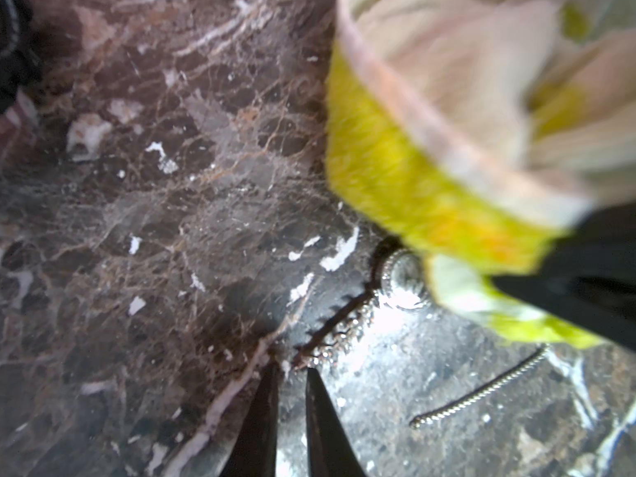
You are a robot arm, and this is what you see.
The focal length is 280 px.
1. what in-plane offset gets the end effector aligned with the marble at 157,201 in the wrist cam view
[centimeters] A rough figure will do. Answer in a sentence.
The in-plane displacement between the gripper axis and the marble at 157,201 amounts to 5 centimetres to the left and 5 centimetres up.
2. What advance is still needed to bring the fingertips level with the marble at 157,201 (centimeters)? A rough figure will do. Answer in a sentence.
Projected onto the approach axis, the distance from the fingertips to the marble at 157,201 comes to 3 centimetres.
